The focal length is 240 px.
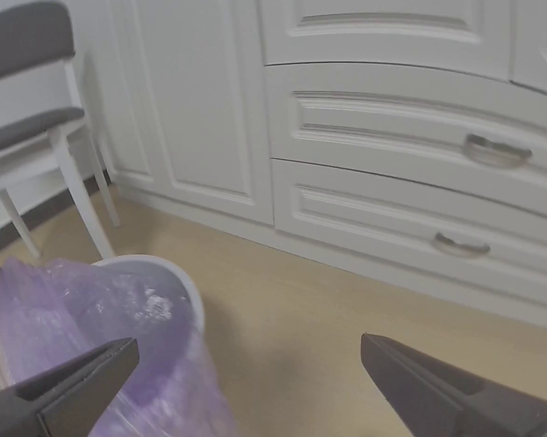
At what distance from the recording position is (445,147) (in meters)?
0.333

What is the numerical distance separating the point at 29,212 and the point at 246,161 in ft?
3.365

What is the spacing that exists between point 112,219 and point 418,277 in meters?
0.936

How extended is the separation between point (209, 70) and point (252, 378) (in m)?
0.600

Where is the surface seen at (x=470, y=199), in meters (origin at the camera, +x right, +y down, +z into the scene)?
(0.332, -0.031, 0.351)

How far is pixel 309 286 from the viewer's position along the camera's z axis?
1.785ft

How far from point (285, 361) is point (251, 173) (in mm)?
398

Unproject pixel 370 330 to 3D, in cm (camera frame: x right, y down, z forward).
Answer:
(19.7, 22.0, 44.3)

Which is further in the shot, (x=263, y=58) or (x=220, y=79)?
(x=220, y=79)

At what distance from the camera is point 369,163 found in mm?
410

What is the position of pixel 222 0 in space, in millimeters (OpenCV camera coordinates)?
(-84, -409, 353)

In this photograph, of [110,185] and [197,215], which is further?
[110,185]

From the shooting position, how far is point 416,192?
0.394 meters

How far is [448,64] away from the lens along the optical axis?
273mm

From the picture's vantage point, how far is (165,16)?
1.350ft

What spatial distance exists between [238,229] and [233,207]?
7.6 centimetres

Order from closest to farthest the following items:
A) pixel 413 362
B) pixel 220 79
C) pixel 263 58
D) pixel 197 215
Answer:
pixel 413 362 → pixel 263 58 → pixel 220 79 → pixel 197 215

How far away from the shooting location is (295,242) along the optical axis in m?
0.607

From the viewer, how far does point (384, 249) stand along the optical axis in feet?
1.590

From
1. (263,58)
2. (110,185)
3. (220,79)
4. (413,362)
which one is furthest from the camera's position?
(110,185)

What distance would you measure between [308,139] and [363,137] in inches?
3.96

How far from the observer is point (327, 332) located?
44.5 cm

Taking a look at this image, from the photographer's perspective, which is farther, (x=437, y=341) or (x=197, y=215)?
(x=197, y=215)
